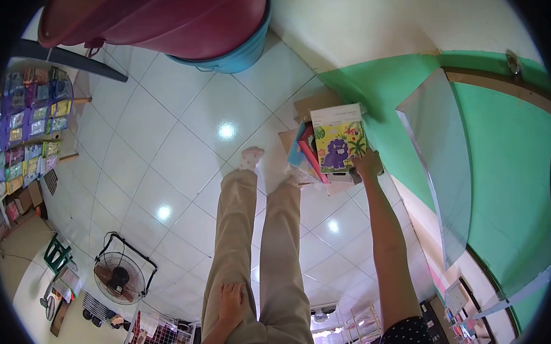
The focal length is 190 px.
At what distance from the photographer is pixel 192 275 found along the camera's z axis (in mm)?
1185

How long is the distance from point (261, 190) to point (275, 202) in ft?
0.349

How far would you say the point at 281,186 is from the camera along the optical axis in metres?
0.883

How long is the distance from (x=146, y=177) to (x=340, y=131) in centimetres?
95.9

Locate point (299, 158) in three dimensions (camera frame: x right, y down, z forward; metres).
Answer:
(0.076, -0.045, 0.611)

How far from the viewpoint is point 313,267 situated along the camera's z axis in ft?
3.908

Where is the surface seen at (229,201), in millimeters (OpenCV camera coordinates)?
(-181, 114, 728)

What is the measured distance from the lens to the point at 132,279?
986 mm

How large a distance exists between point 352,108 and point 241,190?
0.514 metres

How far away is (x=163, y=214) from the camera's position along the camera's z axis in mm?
952

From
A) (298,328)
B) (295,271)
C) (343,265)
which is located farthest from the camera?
(343,265)

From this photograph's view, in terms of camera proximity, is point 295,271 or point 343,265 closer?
point 295,271

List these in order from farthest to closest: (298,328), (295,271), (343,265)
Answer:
(343,265) > (295,271) > (298,328)

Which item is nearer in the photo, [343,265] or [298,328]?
[298,328]

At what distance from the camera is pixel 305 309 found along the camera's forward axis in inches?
17.31

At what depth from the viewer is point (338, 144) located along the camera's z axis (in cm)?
55.5

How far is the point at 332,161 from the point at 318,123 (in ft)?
0.431

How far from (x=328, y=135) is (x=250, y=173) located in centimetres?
39.8

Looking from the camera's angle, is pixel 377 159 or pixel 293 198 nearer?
pixel 377 159

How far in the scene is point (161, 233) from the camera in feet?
3.305

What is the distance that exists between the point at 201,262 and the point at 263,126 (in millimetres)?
992

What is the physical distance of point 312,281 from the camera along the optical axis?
4.201 feet

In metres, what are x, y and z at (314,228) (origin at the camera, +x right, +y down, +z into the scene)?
(0.226, 0.326, 1.054)
